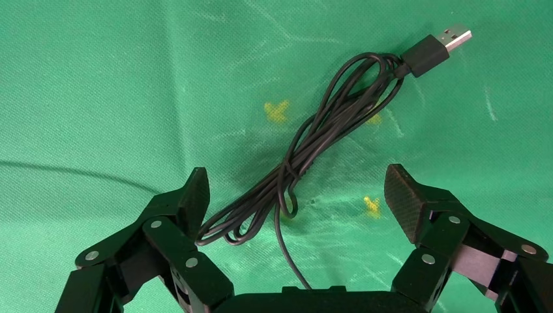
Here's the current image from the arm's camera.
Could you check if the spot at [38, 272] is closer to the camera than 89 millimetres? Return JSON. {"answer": false}
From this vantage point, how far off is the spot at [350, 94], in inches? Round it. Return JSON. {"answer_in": 6}
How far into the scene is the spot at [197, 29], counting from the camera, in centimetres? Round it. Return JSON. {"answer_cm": 15}
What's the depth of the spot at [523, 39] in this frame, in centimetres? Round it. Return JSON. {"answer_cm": 16}
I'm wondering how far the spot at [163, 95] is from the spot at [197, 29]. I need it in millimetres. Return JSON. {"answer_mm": 40}
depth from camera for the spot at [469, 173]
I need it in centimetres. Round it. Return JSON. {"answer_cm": 17}
